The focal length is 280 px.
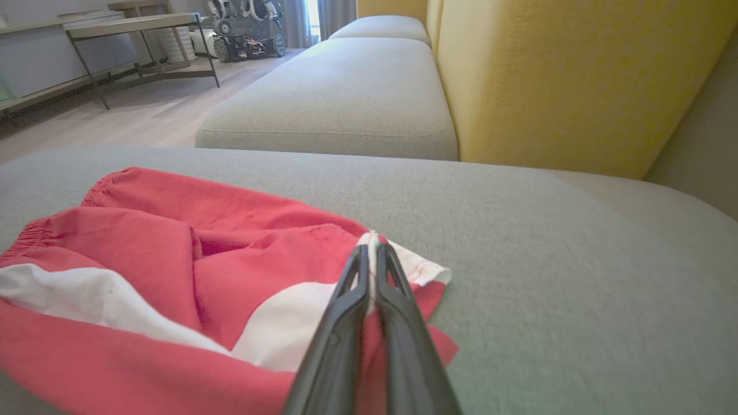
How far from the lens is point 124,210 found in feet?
0.65

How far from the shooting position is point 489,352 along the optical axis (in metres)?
0.17

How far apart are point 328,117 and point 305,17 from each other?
11.132 ft

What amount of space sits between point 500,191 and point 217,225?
278mm

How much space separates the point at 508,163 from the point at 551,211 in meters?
0.24

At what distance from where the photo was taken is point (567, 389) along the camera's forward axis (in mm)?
153

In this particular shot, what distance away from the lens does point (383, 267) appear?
0.293ft

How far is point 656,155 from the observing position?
44.4 centimetres

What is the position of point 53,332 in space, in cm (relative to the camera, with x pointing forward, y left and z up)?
(13.1, 15.5, -5.0)

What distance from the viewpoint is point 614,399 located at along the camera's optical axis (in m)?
0.15

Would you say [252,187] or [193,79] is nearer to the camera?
[252,187]

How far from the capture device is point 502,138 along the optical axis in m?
0.47

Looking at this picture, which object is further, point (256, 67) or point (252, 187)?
point (256, 67)

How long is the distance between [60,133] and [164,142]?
75.5cm

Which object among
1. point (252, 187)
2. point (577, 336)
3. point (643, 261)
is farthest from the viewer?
point (252, 187)

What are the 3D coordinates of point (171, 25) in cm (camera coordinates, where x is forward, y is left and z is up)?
(171.3, 124.4, 128.8)

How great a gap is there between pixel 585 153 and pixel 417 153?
277mm

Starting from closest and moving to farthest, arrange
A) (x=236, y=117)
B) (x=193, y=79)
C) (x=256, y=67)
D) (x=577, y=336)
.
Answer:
(x=577, y=336), (x=236, y=117), (x=193, y=79), (x=256, y=67)

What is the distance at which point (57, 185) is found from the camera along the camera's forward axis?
0.33m

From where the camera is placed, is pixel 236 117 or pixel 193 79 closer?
pixel 236 117

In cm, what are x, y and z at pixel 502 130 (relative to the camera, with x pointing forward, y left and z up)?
(46.0, -21.6, 16.3)

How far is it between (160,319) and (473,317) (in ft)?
0.57

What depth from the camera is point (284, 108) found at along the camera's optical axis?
58.5 centimetres
